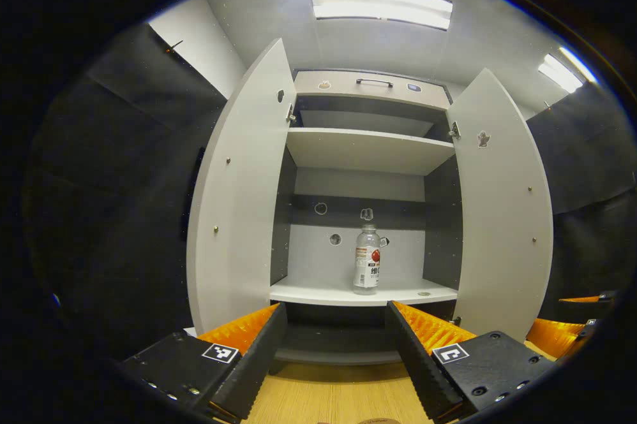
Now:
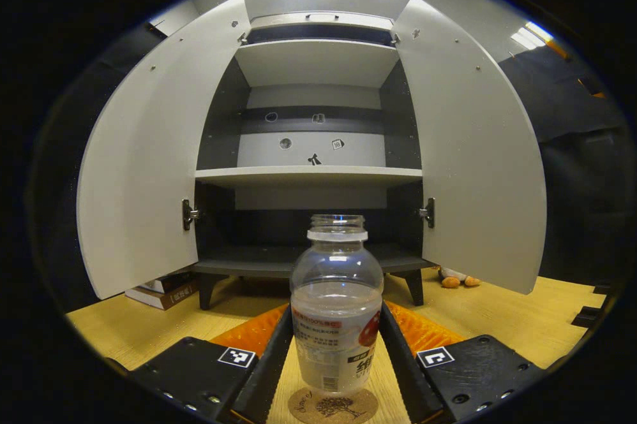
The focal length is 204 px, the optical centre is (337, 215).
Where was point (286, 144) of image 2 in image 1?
[336, 240]
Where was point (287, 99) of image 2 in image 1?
[336, 188]
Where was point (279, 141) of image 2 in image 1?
[329, 236]
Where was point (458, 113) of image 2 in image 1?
[499, 267]
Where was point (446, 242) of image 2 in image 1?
hidden
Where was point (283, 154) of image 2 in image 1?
[332, 251]
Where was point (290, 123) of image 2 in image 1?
[339, 217]
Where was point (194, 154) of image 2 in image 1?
[265, 283]
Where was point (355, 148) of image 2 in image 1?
[399, 247]
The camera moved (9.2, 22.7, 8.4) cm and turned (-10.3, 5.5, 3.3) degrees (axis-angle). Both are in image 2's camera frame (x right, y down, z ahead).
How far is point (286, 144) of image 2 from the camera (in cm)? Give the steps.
In image 1: (336, 240)
Lens distortion: too large to triangulate
Depth by eye ≈ 59.7 cm
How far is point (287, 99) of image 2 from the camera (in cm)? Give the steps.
In image 1: (336, 188)
Lens distortion: too large to triangulate
Depth by eye ≈ 58.2 cm
